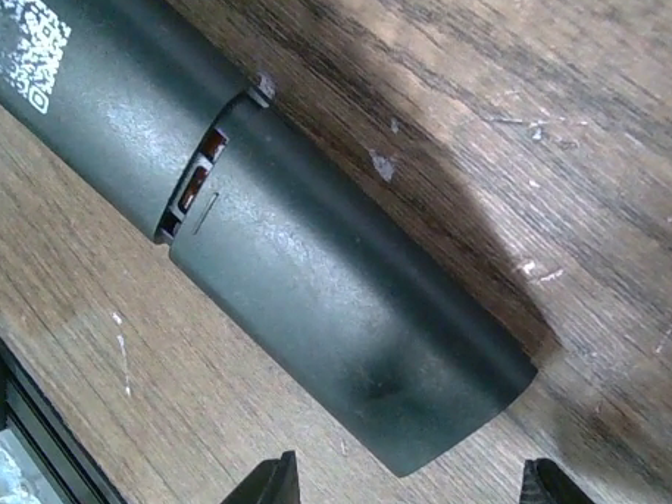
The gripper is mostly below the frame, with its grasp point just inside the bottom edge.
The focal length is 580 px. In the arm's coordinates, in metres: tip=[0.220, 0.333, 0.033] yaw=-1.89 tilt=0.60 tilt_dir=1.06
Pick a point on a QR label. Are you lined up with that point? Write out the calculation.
QR label: pixel (12, 30)
Going straight down, the gripper lands at: (490, 437)
Offset right in the image ~ -0.071 m
Offset up in the image ~ 0.074 m
Image right, in the arm's axes = (cos(yaw), sin(yaw)) = (cos(-1.89), sin(-1.89)) = (-0.314, -0.949)
Image up, in the arm's axes = (-sin(yaw), cos(yaw)) = (0.949, -0.314)
Move = offset right * image right + offset up * image up = -0.071 * (-0.314, -0.949) + 0.074 * (0.949, -0.314) = (0.093, 0.044) m
Goal = tip + move = (0.220, 0.333) + (0.093, 0.044) = (0.313, 0.377) m
Length of the move = sqrt(0.093**2 + 0.044**2) = 0.103 m
Lined up (within 0.02 m)? 0.103 >= 0.02, so no
